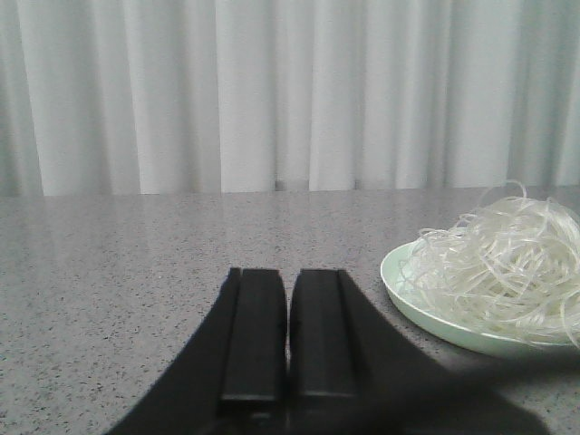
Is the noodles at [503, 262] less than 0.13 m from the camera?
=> No.
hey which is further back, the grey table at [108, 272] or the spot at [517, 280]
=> The grey table at [108, 272].
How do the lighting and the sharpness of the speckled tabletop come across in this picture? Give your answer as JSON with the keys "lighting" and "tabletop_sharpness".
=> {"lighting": "even and fairly bright", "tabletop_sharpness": "mostly clear"}
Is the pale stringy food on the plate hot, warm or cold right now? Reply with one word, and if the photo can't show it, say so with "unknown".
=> Unknown
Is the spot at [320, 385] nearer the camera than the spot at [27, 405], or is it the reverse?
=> The spot at [320, 385].
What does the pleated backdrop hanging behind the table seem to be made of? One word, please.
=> Fabric
